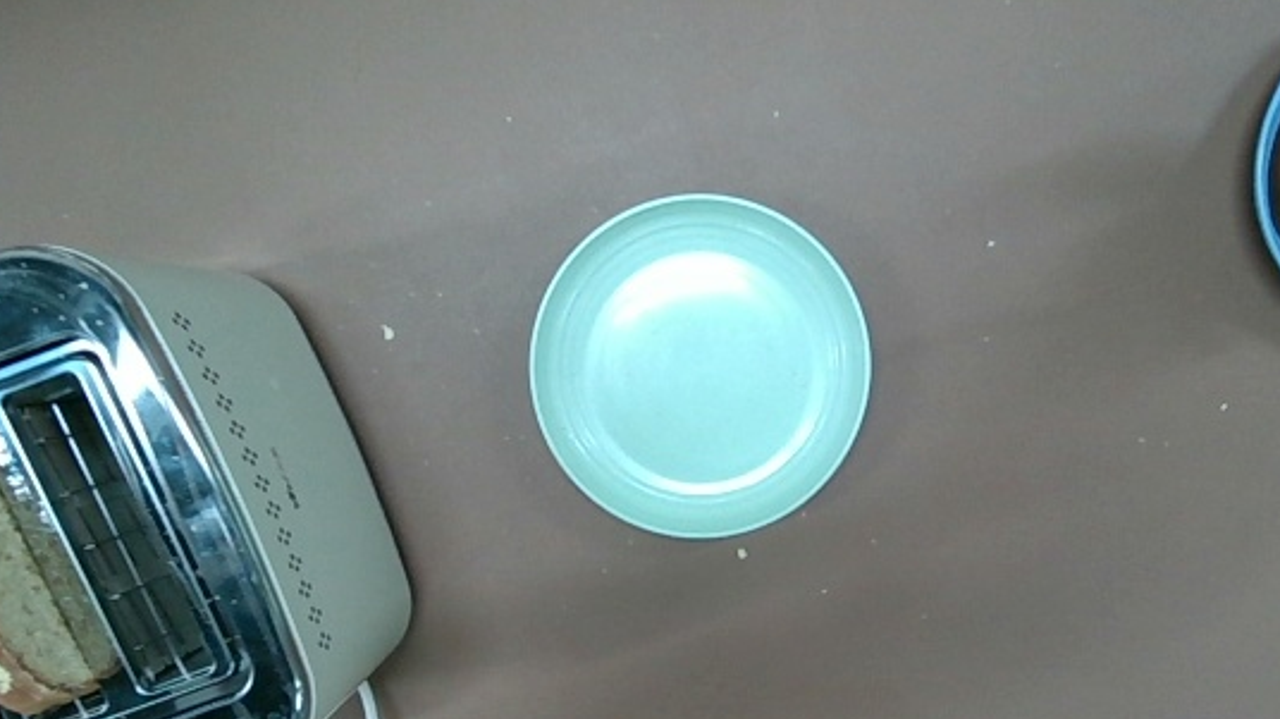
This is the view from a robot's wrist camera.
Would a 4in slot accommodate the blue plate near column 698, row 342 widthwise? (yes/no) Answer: No.
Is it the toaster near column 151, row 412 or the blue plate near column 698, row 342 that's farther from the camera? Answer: Farther: the blue plate
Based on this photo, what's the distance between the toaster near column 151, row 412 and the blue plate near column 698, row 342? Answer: About 28.9cm, straight-line.
